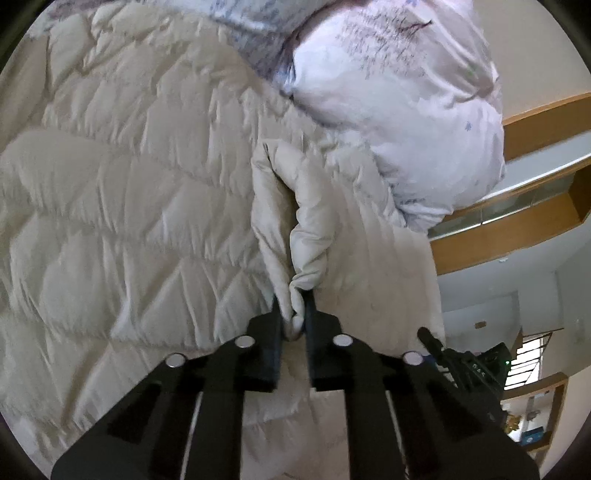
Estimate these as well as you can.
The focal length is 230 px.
(1) Which sits in front relative to the camera, the spot at pixel (426,190) or the cream quilted padded garment at pixel (140,207)?
Solution: The cream quilted padded garment at pixel (140,207).
(2) Judge whether the spot at pixel (290,139) lies more than 29 cm away from the camera. True or false?
Solution: False.
(3) Tell me which of the spot at pixel (460,121) and the spot at pixel (252,257) is more distant from the lens.
Solution: The spot at pixel (460,121).
(4) Checking: how far is the spot at pixel (241,63) from my camera right now?
Solution: 14.7 cm.
(5) How far back from the lens is the spot at pixel (155,188)?
Solution: 8.9 cm.
(6) Can you tell how far the spot at pixel (226,263) is from the camera?
Solution: 10.7 cm.
